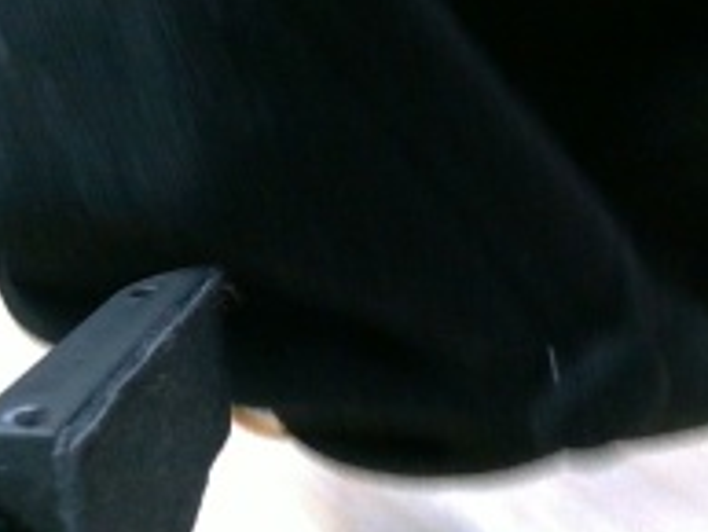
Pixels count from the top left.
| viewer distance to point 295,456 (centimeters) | 41.5 |
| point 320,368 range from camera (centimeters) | 13.6 |
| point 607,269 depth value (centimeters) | 12.1 |
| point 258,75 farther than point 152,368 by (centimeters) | 2.5 |
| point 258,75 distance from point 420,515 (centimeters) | 29.8 |
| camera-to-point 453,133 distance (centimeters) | 10.7 |
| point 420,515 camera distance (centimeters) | 36.4 |
